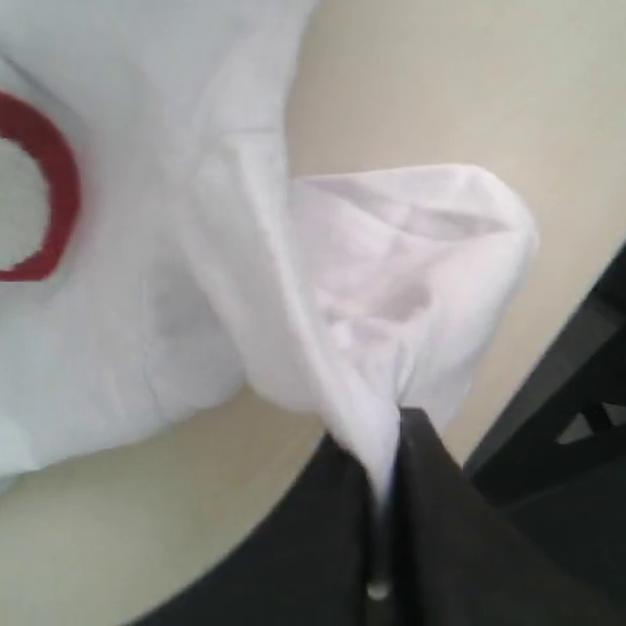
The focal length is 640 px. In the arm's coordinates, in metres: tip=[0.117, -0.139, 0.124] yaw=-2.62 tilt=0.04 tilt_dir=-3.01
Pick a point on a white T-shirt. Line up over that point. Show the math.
White T-shirt: pixel (394, 260)
Where the gripper would land: (369, 247)
Offset right in the image ≈ 0.009 m
Offset up in the image ≈ -0.004 m
Image right, in the arm's axes = (cos(yaw), sin(yaw)) = (cos(-2.62), sin(-2.62)) = (-0.867, -0.498)
Image up, in the arm's axes = (-sin(yaw), cos(yaw)) = (0.498, -0.867)
Move = offset right * image right + offset up * image up = 0.009 * (-0.867, -0.498) + (-0.004) * (0.498, -0.867) = (-0.010, -0.001) m
Target = tip + move = (0.117, -0.139) + (-0.010, -0.001) = (0.107, -0.140) m
Distance to move = sqrt((-0.010)^2 + (-0.001)^2) = 0.010 m
Already lined up (within 0.02 m)? 0.010 < 0.02, so yes
